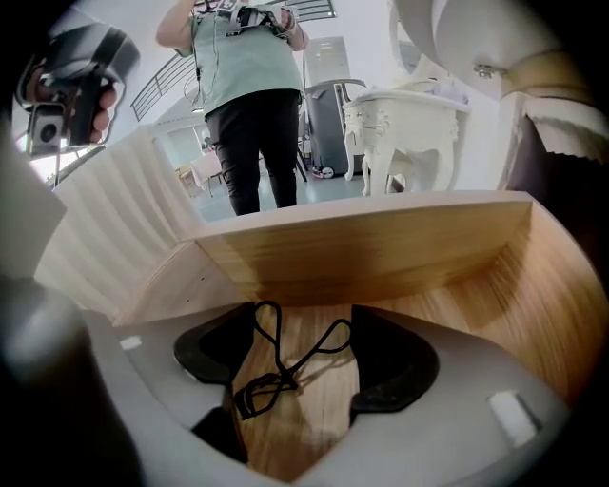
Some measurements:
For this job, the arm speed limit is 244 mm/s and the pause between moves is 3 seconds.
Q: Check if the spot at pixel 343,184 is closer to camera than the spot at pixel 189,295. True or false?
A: False
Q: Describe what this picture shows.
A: A gripper with black-tipped jaws is over an open wooden drawer with a black cord in it, while a person in a light green top and black trousers stands beyond it.
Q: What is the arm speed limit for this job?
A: The arm speed limit is 244 mm/s.
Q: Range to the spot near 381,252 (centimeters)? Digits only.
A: 7.5
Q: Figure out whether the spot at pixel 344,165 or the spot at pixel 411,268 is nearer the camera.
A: spot at pixel 411,268
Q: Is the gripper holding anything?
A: No, the jaws are open and don't appear to be holding anything.
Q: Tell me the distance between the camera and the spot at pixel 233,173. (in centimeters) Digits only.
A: 52.8
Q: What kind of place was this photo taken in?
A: It was taken indoors, in a bright room with white walls and some furniture.
